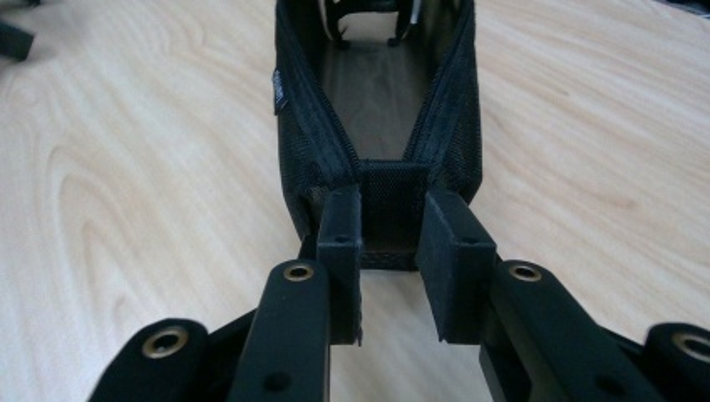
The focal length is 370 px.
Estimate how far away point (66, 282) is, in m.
0.160
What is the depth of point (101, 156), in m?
0.207
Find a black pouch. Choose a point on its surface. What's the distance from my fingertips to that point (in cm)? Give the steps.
Where the fingertips would meet: pixel (383, 221), depth ≈ 11.2 cm
Black pouch: pixel (375, 97), depth ≈ 23.6 cm
Ahead = object depth - fingertip depth = 23.6 - 11.2 = 12.4 cm
Right of the fingertips ≈ 0.5 cm
Down from the fingertips ≈ -7.3 cm
Total distance = √(ahead² + right² + down²) = √(12.4² + 0.5² + (-7.3)²) = 14.4 cm
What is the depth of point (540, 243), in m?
0.174
